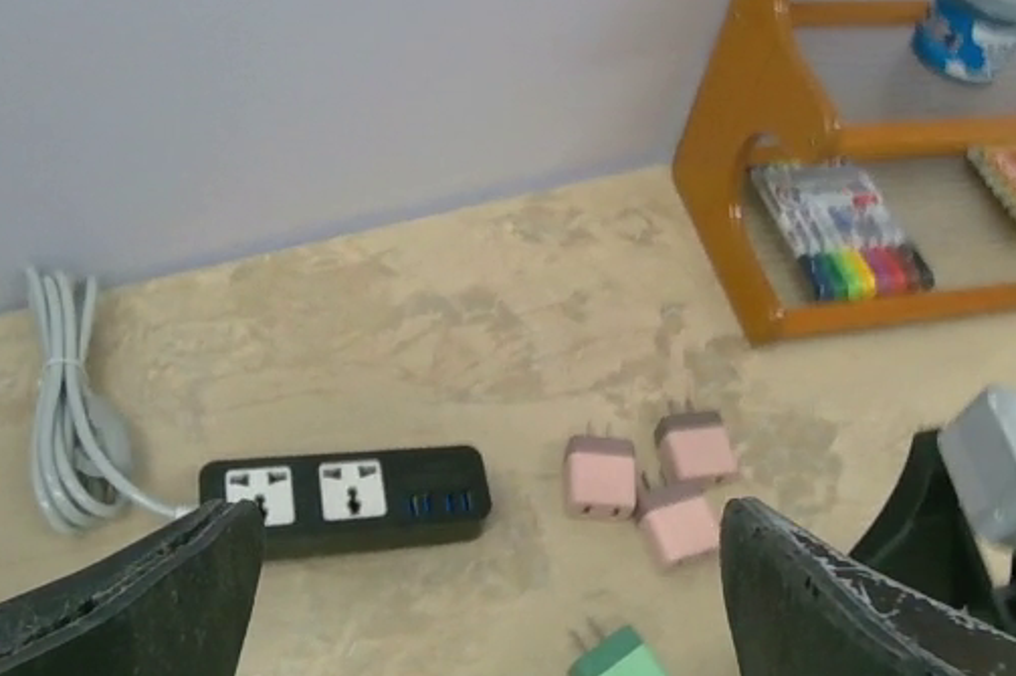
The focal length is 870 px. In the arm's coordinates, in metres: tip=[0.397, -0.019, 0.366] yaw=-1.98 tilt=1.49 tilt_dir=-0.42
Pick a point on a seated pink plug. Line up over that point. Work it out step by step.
Seated pink plug: pixel (677, 517)
Spot straight below the gripper: below the image
Error right in the image ≈ 0.137 m
Error up in the image ≈ 0.176 m
Image right, in the arm's axes = (cos(yaw), sin(yaw)) = (cos(-1.98), sin(-1.98)) = (-0.398, -0.917)
Image up, in the arm's axes = (-sin(yaw), cos(yaw)) = (0.917, -0.398)
Move = error right × image right + error up × image up = 0.137 × (-0.398, -0.917) + 0.176 × (0.917, -0.398) = (0.107, -0.196) m
Target = tip + move = (0.397, -0.019) + (0.107, -0.196) = (0.504, -0.215) m
Distance to move = √(0.107² + (-0.196)²) = 0.223 m
Already lined up (within 0.02 m)? 0.223 ≥ 0.02, so no
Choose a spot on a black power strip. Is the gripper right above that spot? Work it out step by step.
Black power strip: pixel (390, 497)
Spot straight below the gripper: below the image
Error right in the image ≈ -0.031 m
Error up in the image ≈ 0.171 m
Image right, in the arm's axes = (cos(yaw), sin(yaw)) = (cos(-1.98), sin(-1.98)) = (-0.398, -0.917)
Image up, in the arm's axes = (-sin(yaw), cos(yaw)) = (0.917, -0.398)
Move = error right × image right + error up × image up = -0.031 × (-0.398, -0.917) + 0.171 × (0.917, -0.398) = (0.169, -0.040) m
Target = tip + move = (0.397, -0.019) + (0.169, -0.040) = (0.566, -0.059) m
Distance to move = √(0.169² + (-0.040)²) = 0.174 m
Lined up (within 0.02 m)? 0.174 ≥ 0.02, so no
